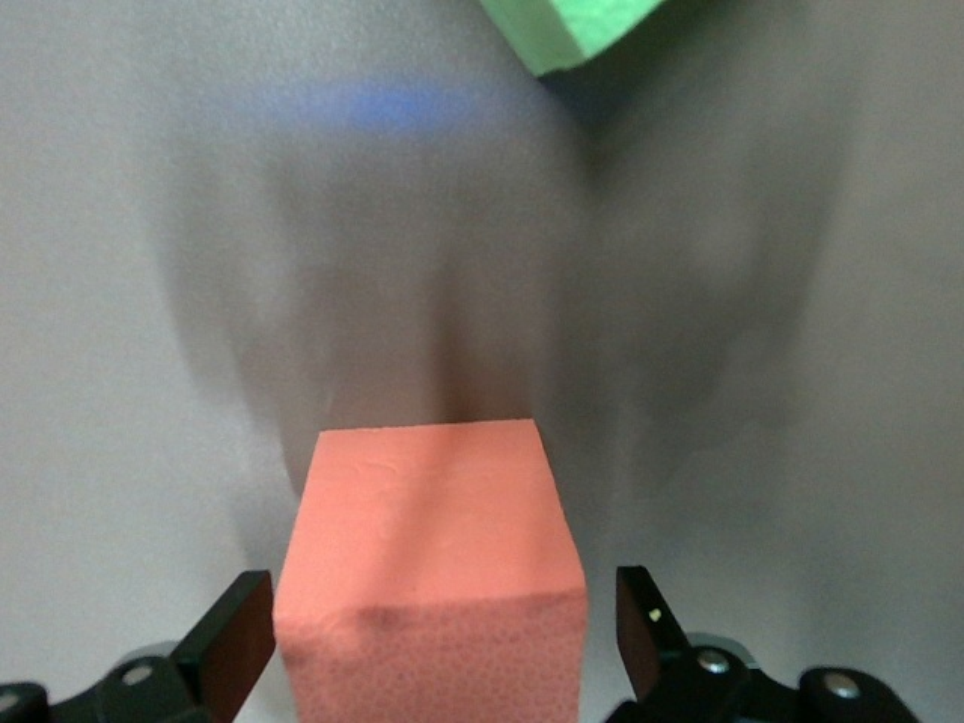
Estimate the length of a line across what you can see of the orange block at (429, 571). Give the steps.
True size ≈ 5.7 cm
Edges: (282, 571), (582, 571)
Size in pixels = 582 - 282 = 300 px
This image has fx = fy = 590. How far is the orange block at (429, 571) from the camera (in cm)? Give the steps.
Distance from the camera = focal length * true size / size in pixels = 590 * 5.7 / 300 = 11.2 cm
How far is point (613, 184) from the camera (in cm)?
13.4
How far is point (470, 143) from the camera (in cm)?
12.8
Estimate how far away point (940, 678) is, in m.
0.22
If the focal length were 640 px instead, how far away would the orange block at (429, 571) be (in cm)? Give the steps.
Distance from the camera = focal length * true size / size in pixels = 640 * 5.7 / 300 = 12.2 cm
